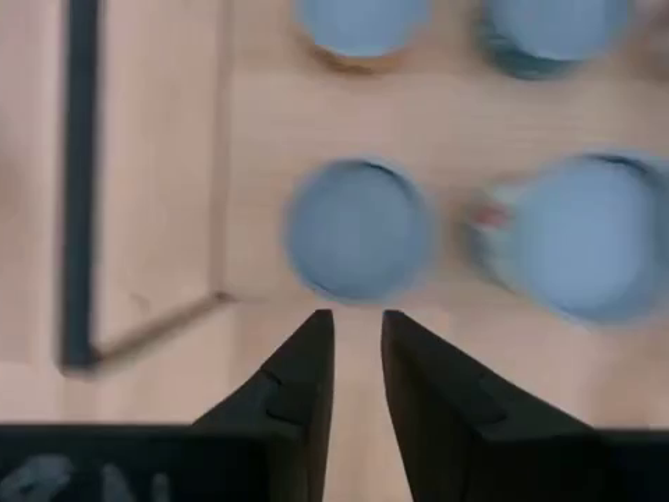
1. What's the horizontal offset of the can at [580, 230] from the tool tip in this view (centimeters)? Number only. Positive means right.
+8.6
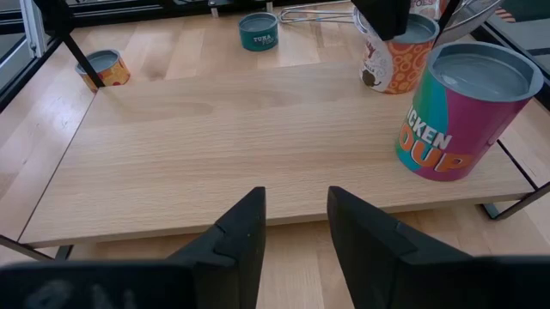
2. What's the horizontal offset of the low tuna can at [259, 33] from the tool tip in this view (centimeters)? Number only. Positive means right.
-3.6
